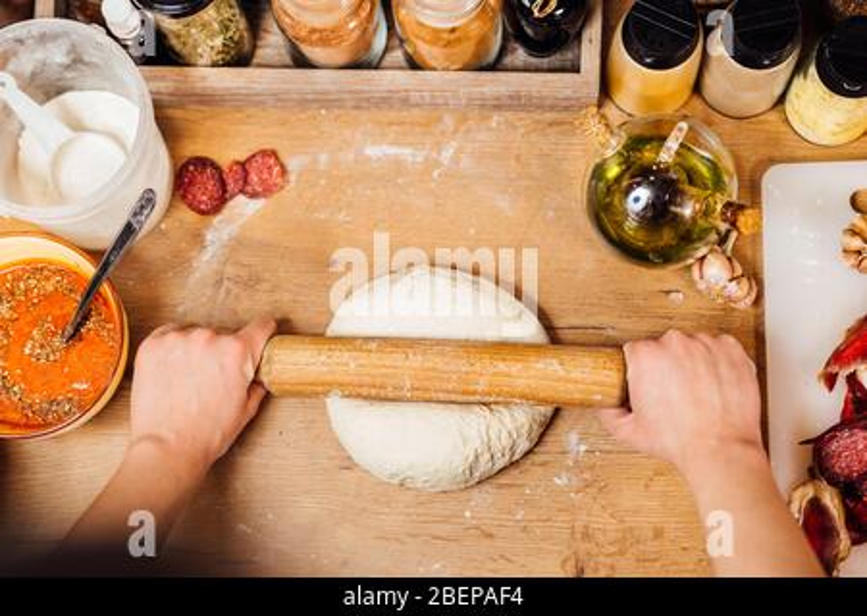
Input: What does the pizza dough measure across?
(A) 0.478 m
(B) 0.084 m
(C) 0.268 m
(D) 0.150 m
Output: D
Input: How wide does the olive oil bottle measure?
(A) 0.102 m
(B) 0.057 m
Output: A
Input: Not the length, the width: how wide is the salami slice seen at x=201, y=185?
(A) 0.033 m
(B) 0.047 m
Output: A
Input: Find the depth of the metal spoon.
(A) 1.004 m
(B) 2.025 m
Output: A
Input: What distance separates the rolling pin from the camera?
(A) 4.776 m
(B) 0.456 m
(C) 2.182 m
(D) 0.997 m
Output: D
